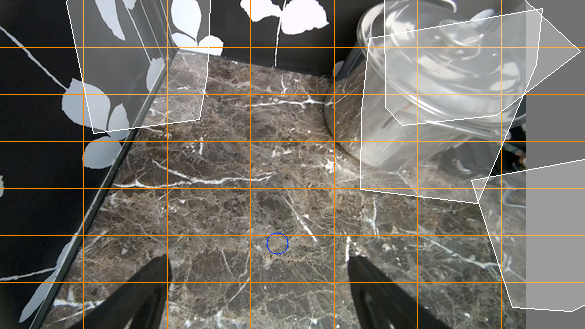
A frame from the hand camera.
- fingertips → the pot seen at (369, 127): 31.3 cm
